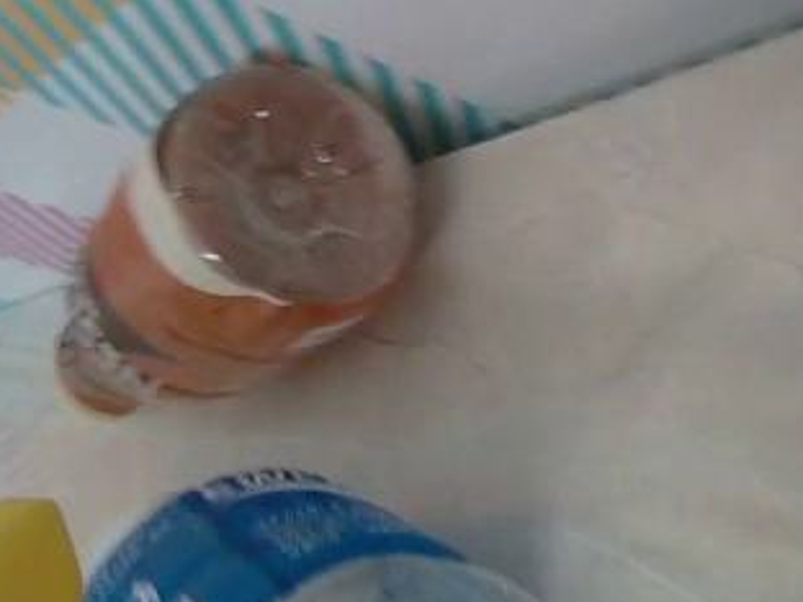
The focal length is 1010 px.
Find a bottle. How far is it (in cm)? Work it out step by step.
Location: (248, 240)
Edge pixels: (123, 181), (335, 337)
Size in the image = √((335 − 123)² + (337 − 181)²) = 263 px
Actual size ≈ 5.2 cm
Distance from the camera = focal length × actual size / size in the image = 1010 × 5.2 / 263 = 20.0 cm
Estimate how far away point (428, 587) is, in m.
0.153
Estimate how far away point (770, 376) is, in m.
0.153
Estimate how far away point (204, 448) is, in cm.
28.5
